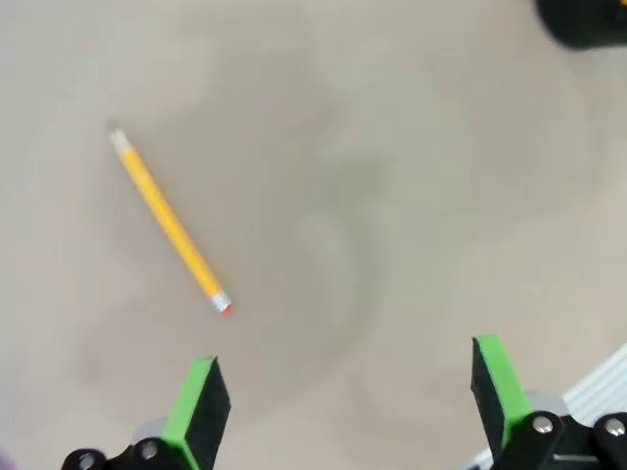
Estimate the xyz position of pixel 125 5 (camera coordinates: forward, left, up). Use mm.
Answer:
(264, 129, 154)

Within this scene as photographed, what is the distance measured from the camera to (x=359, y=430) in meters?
0.385

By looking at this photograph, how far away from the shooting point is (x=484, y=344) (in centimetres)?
12.6

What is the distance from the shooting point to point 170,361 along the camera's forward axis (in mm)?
343

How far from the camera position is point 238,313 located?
33.7 centimetres

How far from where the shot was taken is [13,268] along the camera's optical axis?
306 mm

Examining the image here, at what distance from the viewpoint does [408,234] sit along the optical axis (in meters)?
0.333

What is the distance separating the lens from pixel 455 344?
0.368 m

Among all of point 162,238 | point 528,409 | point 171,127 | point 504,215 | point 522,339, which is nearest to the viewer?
point 528,409

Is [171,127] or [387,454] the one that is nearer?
[171,127]

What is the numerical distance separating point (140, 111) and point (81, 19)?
0.081 meters

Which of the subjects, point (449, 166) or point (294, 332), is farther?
point (294, 332)

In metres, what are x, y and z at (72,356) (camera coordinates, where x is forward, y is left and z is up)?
(0.333, 0.200, -0.100)

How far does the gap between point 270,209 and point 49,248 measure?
6.80 inches

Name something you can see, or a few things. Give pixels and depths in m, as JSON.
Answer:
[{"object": "orange-yellow wooden pencil", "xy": [172, 224], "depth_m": 0.307}, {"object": "small black cylindrical pen holder", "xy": [591, 3], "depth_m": 0.227}]

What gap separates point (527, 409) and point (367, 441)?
32.6 centimetres

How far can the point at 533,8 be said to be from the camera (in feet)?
0.945

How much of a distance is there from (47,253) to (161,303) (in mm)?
98
